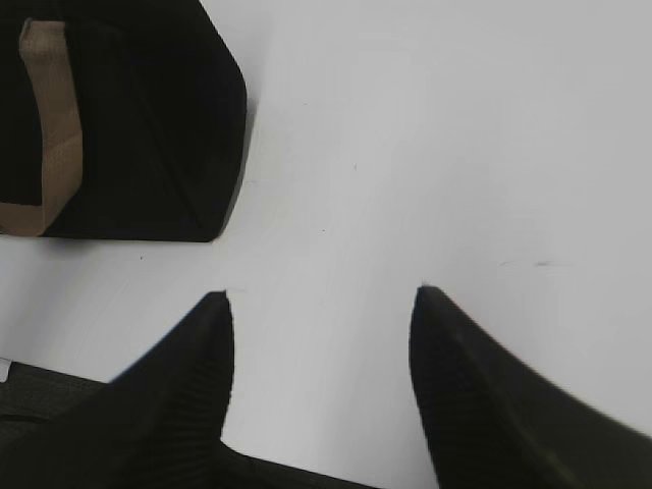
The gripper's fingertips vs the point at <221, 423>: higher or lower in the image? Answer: In the image, the gripper's fingertips appear higher than the point at <221, 423>.
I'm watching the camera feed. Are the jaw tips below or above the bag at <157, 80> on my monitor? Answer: In the picture, the jaw tips are below the bag at <157, 80>.
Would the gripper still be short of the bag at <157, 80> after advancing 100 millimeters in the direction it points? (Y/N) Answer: Y
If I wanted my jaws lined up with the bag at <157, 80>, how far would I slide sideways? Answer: Estimate: 0.099 meters to the left.
